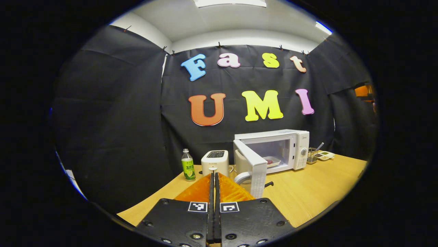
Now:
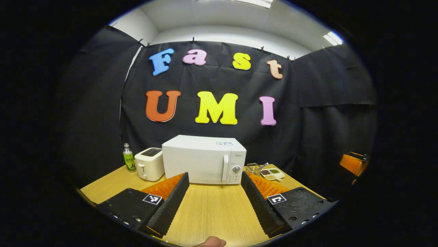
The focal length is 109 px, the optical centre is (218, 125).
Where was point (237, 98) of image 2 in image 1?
[278, 94]
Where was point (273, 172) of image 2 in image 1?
[324, 154]
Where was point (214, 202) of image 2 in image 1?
[297, 186]
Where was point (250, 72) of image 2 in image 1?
[280, 69]
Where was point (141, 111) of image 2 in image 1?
[186, 117]
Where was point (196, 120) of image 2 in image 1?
[246, 118]
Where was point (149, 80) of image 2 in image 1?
[188, 86]
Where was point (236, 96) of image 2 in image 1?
[276, 92]
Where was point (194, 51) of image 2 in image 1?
[225, 55]
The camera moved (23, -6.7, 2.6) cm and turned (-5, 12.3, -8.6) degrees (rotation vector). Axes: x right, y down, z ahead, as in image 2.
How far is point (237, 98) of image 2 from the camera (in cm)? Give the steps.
Same point in image 1: (278, 94)
Lens distortion: too large to triangulate
Depth by eye ≈ 88.1 cm
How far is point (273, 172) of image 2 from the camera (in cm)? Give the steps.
Same point in image 1: (324, 154)
Lens distortion: too large to triangulate
Depth by eye ≈ 60.2 cm
